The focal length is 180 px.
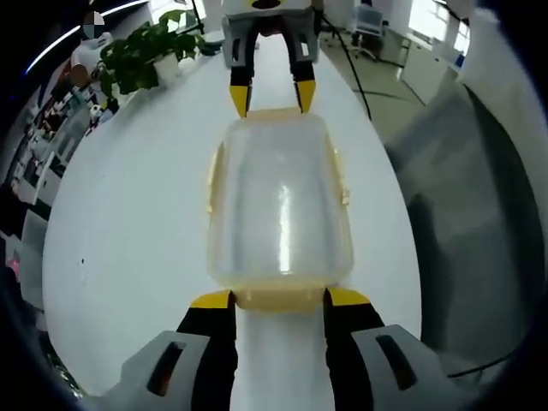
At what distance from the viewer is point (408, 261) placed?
0.175 m

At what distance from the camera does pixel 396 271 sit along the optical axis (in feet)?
0.567

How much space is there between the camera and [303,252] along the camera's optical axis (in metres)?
0.175

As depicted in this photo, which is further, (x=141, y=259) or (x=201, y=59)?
(x=201, y=59)

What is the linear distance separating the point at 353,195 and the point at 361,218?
1.26 inches

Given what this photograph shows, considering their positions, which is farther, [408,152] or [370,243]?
[408,152]

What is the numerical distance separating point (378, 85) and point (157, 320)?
2698mm

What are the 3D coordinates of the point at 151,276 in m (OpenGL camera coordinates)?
(-0.172, -0.096, -0.188)

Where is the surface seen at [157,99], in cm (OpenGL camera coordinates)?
(-37.4, 32.7, -39.5)

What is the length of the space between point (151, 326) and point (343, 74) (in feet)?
8.729

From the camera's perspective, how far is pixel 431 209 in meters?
0.193

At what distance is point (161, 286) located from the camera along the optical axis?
182 millimetres

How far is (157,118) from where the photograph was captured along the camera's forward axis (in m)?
0.339

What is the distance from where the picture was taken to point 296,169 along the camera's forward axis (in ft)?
0.715

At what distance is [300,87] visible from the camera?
166mm

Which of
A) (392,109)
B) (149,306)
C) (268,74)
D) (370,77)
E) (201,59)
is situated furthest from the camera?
(370,77)

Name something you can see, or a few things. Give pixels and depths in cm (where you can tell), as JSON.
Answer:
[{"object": "clear plastic container", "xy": [278, 197]}, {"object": "potted plant", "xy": [141, 51]}, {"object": "grey chair", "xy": [467, 214]}, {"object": "white table", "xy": [128, 223], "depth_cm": 22.4}]

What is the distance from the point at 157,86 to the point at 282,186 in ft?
1.846
